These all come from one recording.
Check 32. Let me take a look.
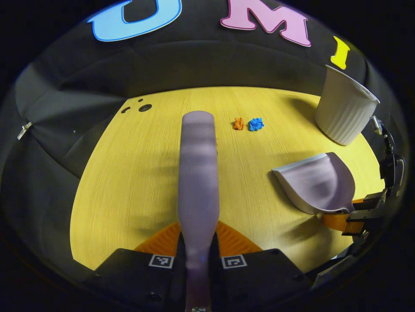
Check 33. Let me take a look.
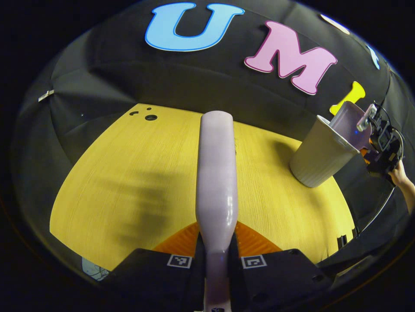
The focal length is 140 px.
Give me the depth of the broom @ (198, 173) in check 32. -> 11 cm.
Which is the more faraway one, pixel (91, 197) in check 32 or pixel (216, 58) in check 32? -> Pixel (216, 58) in check 32.
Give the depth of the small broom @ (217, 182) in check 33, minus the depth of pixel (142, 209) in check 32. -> -12 cm.
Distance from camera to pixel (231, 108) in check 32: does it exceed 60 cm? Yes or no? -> No.
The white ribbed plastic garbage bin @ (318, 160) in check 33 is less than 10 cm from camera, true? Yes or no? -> No.
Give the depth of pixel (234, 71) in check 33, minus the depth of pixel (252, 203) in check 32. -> 19 cm.
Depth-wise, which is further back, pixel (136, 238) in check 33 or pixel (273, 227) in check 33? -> Pixel (273, 227) in check 33.
